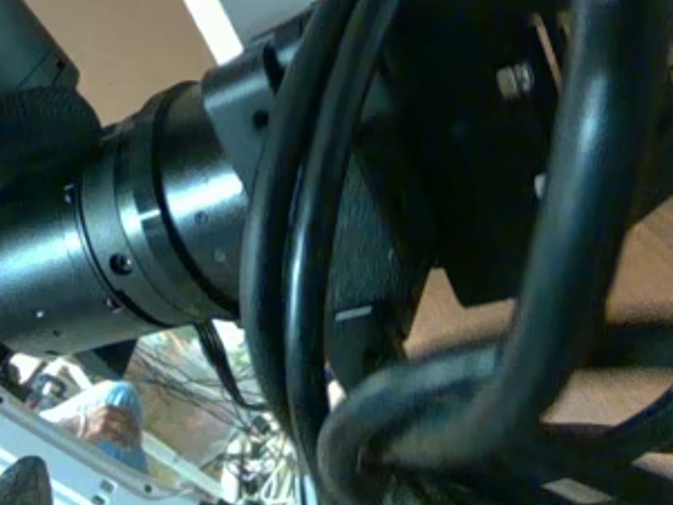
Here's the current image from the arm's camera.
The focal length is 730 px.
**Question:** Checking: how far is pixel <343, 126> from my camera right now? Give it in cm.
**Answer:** about 10.4 cm

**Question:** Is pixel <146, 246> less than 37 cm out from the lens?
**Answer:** yes

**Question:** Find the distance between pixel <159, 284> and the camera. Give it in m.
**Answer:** about 0.161 m

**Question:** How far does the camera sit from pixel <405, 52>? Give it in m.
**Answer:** about 0.130 m

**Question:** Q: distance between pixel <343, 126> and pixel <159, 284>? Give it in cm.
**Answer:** about 7.5 cm

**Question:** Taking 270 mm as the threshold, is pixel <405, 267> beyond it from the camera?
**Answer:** no

